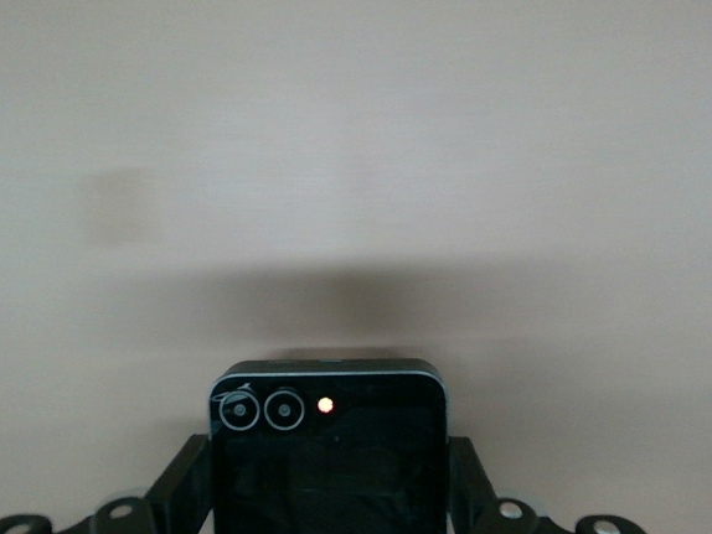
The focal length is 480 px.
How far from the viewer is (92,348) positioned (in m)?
0.19

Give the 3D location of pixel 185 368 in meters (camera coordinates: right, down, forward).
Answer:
(-0.068, 0.041, 0.192)

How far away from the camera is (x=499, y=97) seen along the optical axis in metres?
0.18

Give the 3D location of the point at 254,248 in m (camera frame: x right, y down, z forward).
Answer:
(-0.039, -0.007, 0.188)

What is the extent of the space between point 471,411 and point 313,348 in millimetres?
69

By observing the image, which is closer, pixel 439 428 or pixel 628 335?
pixel 439 428

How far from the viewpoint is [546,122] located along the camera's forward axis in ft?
0.60

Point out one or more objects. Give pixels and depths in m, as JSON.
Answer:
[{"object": "small black phone", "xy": [328, 465], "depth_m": 0.141}]

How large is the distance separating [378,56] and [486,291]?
10.0 cm

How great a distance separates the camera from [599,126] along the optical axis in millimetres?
184

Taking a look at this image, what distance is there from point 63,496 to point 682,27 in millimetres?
308

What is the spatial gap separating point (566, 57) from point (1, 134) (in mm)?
218

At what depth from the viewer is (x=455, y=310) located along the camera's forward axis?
0.19m

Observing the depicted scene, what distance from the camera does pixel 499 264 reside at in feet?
0.62

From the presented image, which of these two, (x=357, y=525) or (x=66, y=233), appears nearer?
(x=357, y=525)

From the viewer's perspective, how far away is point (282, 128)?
0.18 m

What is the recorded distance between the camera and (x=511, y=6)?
0.592 ft
